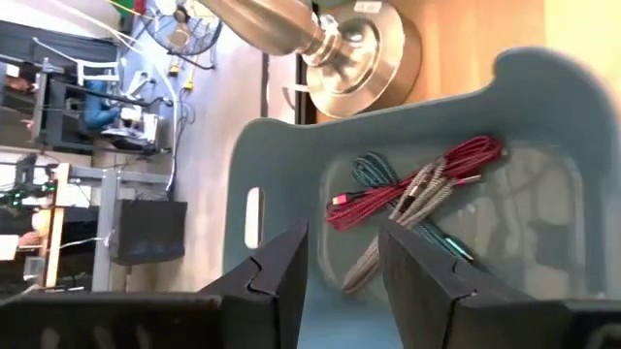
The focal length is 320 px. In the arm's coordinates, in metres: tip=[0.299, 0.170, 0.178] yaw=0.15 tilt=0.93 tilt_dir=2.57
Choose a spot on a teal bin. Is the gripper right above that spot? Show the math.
Teal bin: pixel (534, 217)
Spot straight below the gripper: (503, 237)
Gap right in the picture ~ 0.021 m
Gap up in the picture ~ 0.014 m
Picture right, in the arm's axes = (cos(yaw), sin(yaw)) = (cos(0.15), sin(0.15)) = (0.989, 0.149)
Picture up, in the arm's axes = (-sin(yaw), cos(yaw)) = (-0.149, 0.989)
Move = gap right * picture right + gap up * picture up = 0.021 * (0.989, 0.149) + 0.014 * (-0.149, 0.989) = (0.019, 0.017) m
Goal = tip + move = (0.299, 0.170) + (0.019, 0.017) = (0.318, 0.187) m
Distance to move = sqrt(0.019**2 + 0.017**2) = 0.025 m
Lined up (within 0.02 m)? 0.025 >= 0.02, so no
